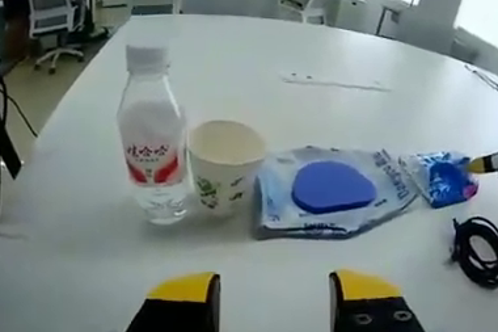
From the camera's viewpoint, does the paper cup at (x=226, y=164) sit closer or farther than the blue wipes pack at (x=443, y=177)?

closer

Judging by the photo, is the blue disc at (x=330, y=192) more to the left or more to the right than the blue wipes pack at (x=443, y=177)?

left

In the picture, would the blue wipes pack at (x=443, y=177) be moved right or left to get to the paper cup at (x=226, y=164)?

left

